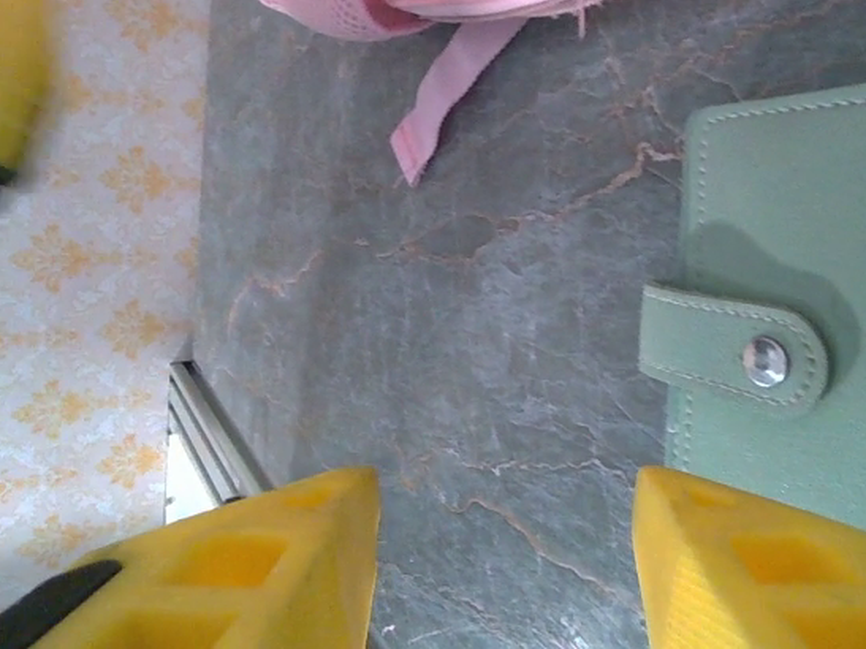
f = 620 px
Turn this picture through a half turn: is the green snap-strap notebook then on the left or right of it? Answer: Left
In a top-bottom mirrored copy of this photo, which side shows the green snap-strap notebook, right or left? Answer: Right
